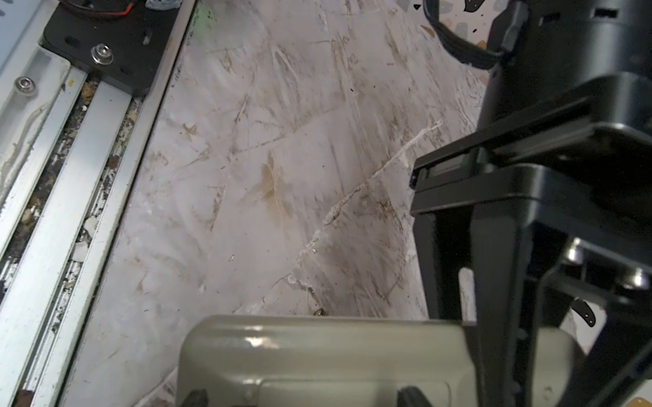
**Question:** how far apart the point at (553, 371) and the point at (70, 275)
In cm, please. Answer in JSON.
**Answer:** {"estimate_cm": 23.9}

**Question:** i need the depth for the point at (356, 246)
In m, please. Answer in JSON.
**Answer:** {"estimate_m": 0.373}

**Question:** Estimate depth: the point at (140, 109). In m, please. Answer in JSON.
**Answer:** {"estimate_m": 0.268}

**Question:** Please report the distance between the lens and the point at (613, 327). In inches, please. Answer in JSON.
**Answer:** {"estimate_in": 4.8}

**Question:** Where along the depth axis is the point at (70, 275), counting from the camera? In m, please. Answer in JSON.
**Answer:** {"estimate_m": 0.214}

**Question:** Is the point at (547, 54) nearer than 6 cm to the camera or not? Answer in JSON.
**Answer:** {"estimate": false}

